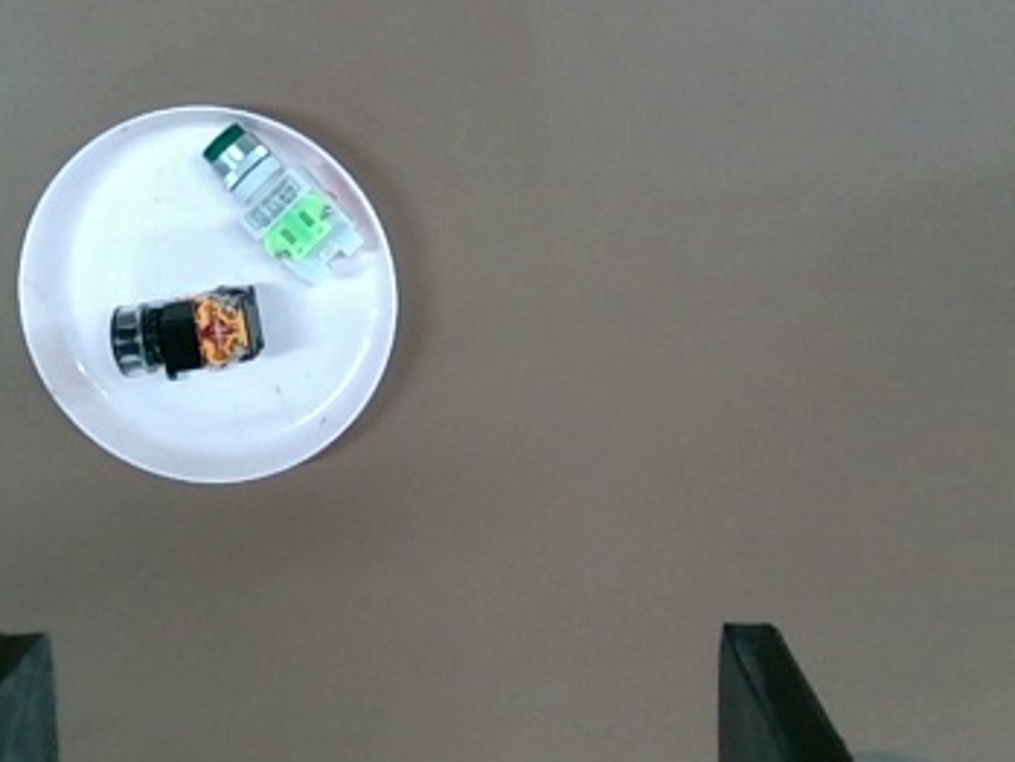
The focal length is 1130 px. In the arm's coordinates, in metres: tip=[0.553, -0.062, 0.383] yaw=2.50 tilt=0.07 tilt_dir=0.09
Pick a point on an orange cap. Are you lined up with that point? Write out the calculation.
Orange cap: at (202, 335)
Spot straight below the gripper: (488, 246)
Gap right in the image ≈ -0.134 m
Gap up in the image ≈ -0.036 m
Image right, in the arm's axes = (cos(yaw), sin(yaw)) = (cos(2.50), sin(2.50)) = (-0.801, 0.598)
Image up, in the arm's axes = (-sin(yaw), cos(yaw)) = (-0.598, -0.801)
Move = gap right × image right + gap up × image up = -0.134 × (-0.801, 0.598) + (-0.036) × (-0.598, -0.801) = (0.129, -0.051) m
New position = tip + move = (0.553, -0.062) + (0.129, -0.051) = (0.682, -0.113) m
Length of the move = √(0.129² + (-0.051)²) = 0.139 m
Lined up (within 0.02 m)? 0.139 ≥ 0.02, so no
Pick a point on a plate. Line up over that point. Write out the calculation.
Plate: at (65, 280)
Spot straight below the gripper: (488, 246)
Gap right in the image ≈ -0.210 m
Gap up in the image ≈ -0.013 m
Image right, in the arm's axes = (cos(yaw), sin(yaw)) = (cos(2.50), sin(2.50)) = (-0.801, 0.598)
Image up, in the arm's axes = (-sin(yaw), cos(yaw)) = (-0.598, -0.801)
Move = gap right × image right + gap up × image up = -0.210 × (-0.801, 0.598) + (-0.013) × (-0.598, -0.801) = (0.176, -0.115) m
New position = tip + move = (0.553, -0.062) + (0.176, -0.115) = (0.729, -0.177) m
Length of the move = √(0.176² + (-0.115)²) = 0.210 m
Already lined up (within 0.02 m)? 0.210 ≥ 0.02, so no
